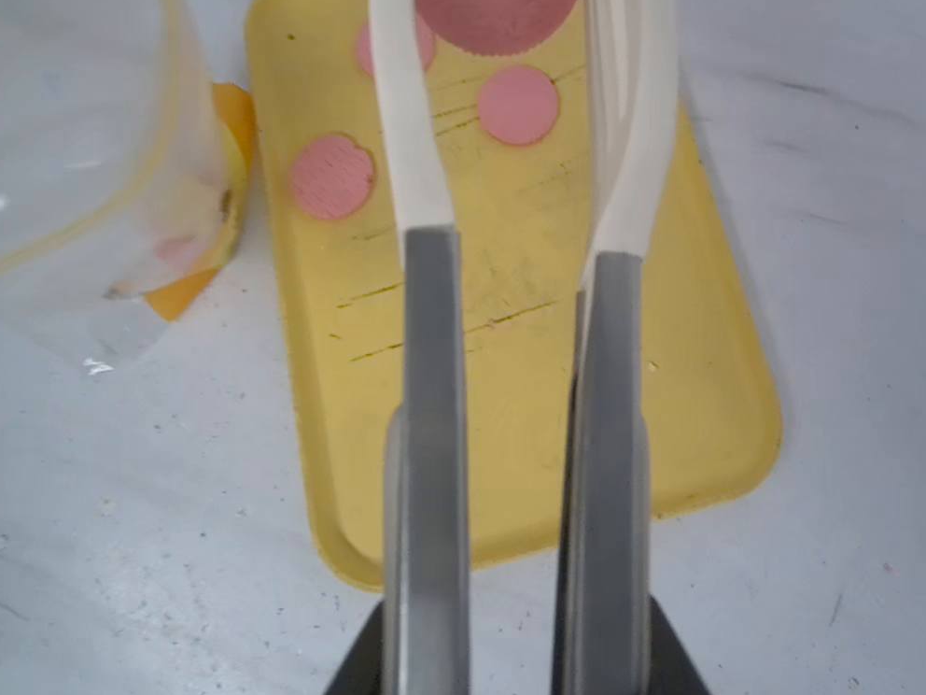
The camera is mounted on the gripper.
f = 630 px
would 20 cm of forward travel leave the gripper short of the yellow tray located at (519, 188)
Yes.
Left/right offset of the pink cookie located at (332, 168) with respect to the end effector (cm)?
Left 9.8 cm.
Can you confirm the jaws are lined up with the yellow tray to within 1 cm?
No.
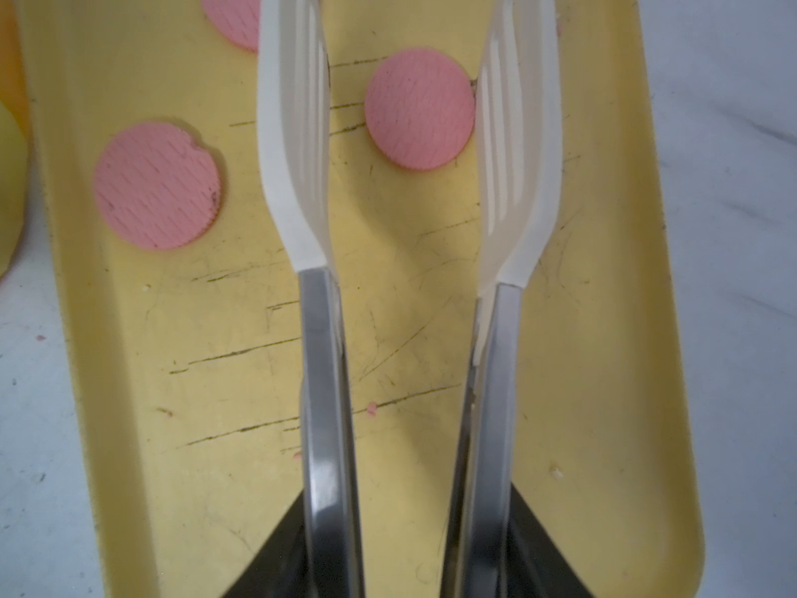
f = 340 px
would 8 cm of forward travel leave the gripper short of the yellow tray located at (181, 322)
No.
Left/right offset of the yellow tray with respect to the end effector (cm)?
Left 8.4 cm.
